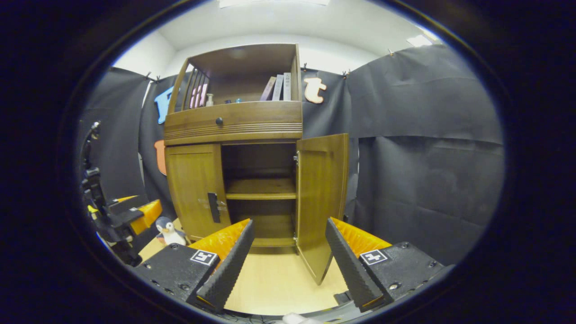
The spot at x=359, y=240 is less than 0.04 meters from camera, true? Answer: No
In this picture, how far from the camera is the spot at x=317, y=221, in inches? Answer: 13.7 inches
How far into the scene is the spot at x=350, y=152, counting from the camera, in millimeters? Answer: 1177 millimeters
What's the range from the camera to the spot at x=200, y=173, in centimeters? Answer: 46.9 centimeters
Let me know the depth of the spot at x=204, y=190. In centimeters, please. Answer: 47.9 centimeters
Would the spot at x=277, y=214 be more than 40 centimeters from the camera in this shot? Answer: Yes
